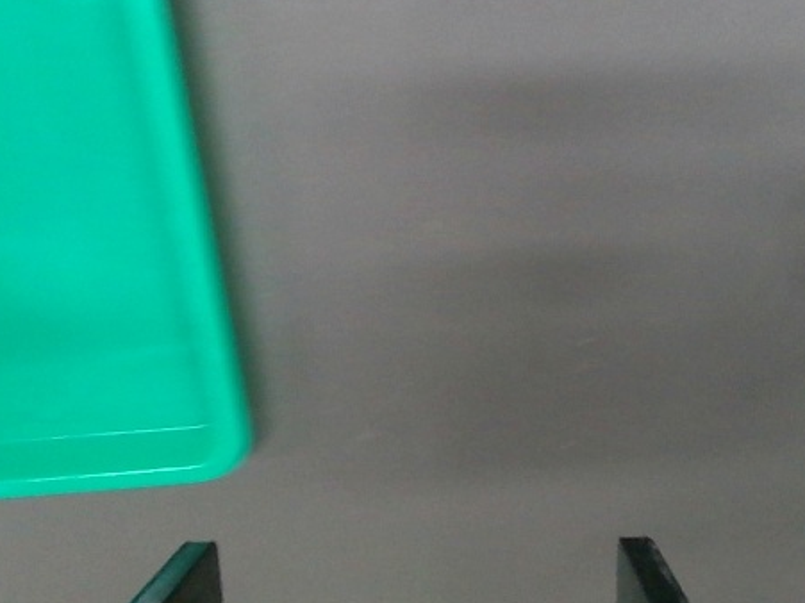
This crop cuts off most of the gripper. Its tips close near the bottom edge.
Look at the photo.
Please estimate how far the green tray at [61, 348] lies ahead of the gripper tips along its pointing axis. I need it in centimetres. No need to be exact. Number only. 27
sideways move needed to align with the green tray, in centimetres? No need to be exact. left by 24
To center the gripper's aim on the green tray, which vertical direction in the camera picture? up
